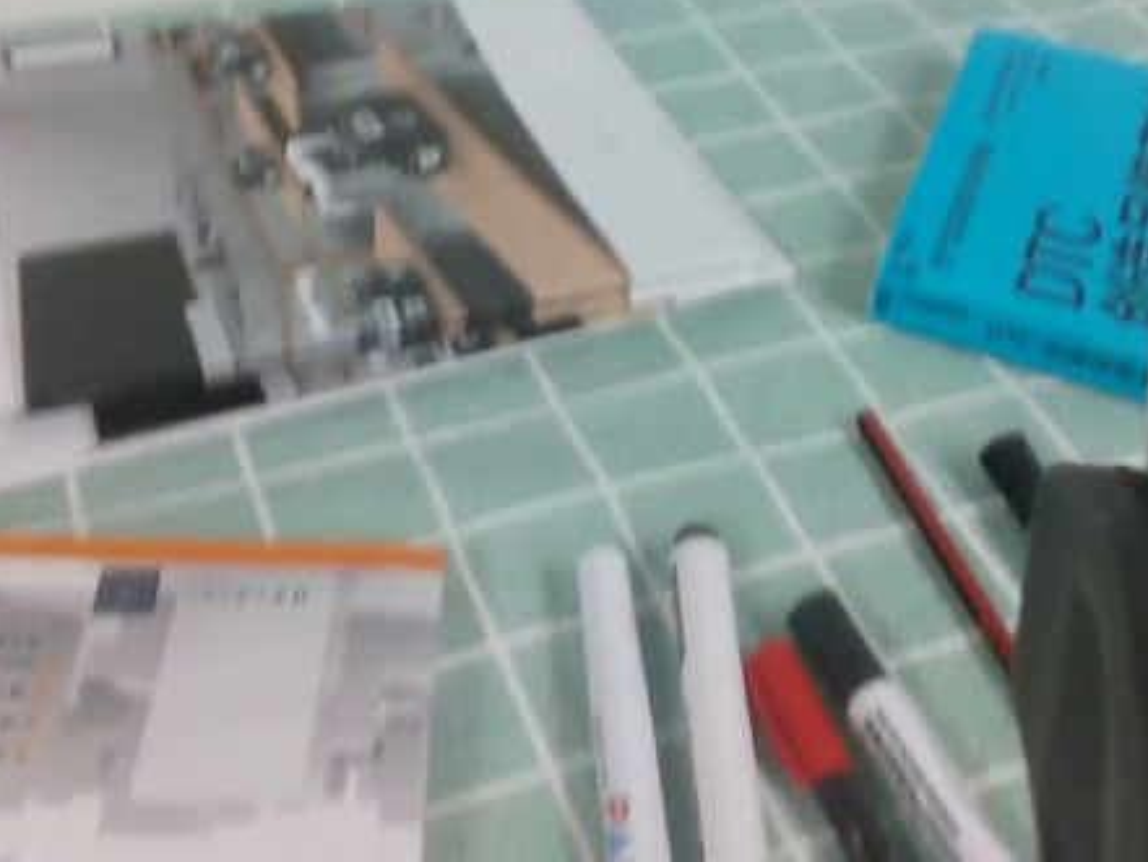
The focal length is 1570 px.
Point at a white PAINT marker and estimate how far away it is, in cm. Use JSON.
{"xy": [714, 694], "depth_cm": 39.8}
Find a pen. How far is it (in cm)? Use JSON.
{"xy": [797, 725], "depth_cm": 39.8}
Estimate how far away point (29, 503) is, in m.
0.447
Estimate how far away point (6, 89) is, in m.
0.586
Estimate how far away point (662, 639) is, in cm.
42.7
